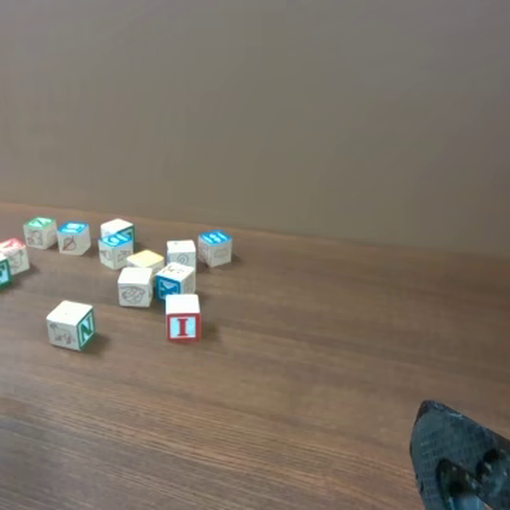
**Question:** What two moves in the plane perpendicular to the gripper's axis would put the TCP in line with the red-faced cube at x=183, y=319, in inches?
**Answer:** left by 0.3 inches, then down by 5.9 inches

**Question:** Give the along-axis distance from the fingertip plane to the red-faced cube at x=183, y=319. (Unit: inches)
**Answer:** 10.7 inches

